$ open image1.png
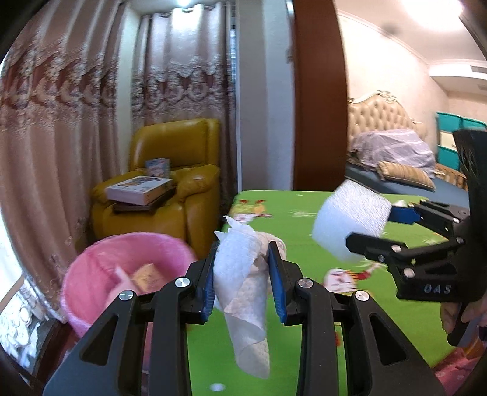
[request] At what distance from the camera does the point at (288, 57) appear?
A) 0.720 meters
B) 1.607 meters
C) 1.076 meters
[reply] A) 0.720 meters
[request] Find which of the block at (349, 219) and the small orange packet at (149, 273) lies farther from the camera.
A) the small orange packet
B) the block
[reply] A) the small orange packet
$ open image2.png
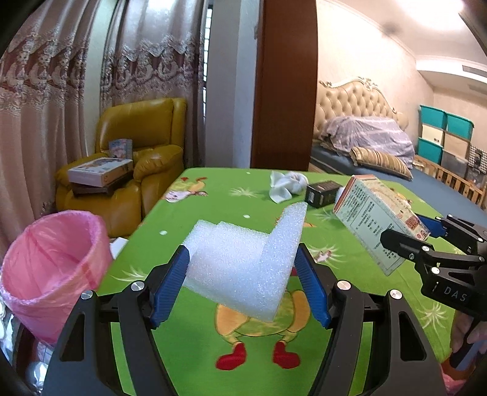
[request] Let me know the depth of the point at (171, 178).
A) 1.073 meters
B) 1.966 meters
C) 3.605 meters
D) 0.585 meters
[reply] A) 1.073 meters
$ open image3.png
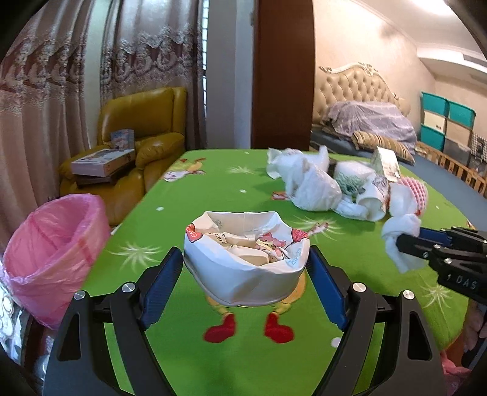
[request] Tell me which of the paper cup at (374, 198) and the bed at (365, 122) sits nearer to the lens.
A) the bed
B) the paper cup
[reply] B) the paper cup
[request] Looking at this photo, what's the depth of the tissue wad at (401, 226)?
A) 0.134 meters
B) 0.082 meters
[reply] A) 0.134 meters
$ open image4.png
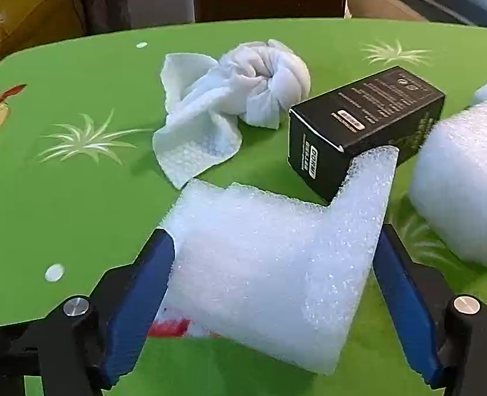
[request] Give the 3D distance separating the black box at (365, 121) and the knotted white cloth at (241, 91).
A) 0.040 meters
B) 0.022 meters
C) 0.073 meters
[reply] C) 0.073 meters
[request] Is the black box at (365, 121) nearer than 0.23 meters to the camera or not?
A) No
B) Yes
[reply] B) Yes
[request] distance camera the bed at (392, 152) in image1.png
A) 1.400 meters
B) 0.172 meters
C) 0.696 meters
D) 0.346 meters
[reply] A) 1.400 meters
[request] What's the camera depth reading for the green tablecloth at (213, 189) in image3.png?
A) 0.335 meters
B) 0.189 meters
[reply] A) 0.335 meters
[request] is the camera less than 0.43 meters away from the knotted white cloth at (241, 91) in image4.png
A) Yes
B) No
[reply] A) Yes
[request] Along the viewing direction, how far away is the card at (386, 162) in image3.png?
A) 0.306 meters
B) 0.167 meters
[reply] A) 0.306 meters
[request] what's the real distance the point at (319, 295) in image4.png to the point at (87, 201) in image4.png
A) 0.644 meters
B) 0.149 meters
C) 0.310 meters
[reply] B) 0.149 meters
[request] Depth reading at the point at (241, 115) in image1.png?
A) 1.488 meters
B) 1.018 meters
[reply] A) 1.488 meters
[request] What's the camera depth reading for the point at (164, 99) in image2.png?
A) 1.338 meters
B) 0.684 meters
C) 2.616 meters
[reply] A) 1.338 meters
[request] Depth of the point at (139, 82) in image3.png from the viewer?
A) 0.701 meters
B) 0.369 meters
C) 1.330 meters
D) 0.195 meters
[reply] C) 1.330 meters
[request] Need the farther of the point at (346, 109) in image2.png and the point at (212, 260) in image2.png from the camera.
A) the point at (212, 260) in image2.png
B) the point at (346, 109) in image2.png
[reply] B) the point at (346, 109) in image2.png
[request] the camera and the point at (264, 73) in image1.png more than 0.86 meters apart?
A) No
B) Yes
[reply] B) Yes
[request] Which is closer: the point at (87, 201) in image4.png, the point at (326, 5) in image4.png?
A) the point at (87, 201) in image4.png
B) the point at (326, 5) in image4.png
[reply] A) the point at (87, 201) in image4.png
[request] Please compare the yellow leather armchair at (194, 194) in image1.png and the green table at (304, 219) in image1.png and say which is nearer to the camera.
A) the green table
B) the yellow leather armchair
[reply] A) the green table
